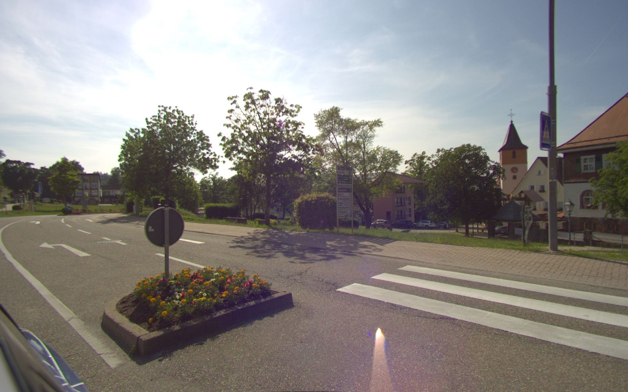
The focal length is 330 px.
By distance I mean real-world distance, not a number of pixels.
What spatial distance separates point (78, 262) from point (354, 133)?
37.7 metres

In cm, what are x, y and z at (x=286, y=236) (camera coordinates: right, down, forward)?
(-92, 161, 1300)

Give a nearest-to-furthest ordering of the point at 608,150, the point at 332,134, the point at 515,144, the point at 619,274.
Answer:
the point at 619,274 → the point at 608,150 → the point at 332,134 → the point at 515,144

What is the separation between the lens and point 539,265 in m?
6.84

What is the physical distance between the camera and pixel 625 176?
23.7 m

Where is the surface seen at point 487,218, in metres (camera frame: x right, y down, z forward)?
(19.67, 2.50, 35.97)

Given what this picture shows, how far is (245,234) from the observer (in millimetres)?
14132

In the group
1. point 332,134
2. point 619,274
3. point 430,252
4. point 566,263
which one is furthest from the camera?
point 332,134

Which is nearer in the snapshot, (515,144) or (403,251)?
(403,251)

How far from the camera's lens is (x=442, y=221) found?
43461mm

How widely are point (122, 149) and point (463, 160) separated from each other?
123 ft

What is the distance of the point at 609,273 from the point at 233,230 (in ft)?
44.8

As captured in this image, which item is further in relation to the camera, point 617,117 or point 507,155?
point 507,155

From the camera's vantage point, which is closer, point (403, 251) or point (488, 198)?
point (403, 251)

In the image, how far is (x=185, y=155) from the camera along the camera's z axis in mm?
31776

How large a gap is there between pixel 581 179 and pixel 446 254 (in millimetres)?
37029

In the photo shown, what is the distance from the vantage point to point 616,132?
32523 millimetres

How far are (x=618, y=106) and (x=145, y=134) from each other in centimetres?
5005

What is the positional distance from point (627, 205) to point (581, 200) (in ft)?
48.7

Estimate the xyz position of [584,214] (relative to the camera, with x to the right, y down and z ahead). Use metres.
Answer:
(29.14, 1.96, 34.46)

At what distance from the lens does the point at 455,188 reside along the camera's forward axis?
123 feet

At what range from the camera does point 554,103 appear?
756 centimetres

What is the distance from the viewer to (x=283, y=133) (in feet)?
46.0
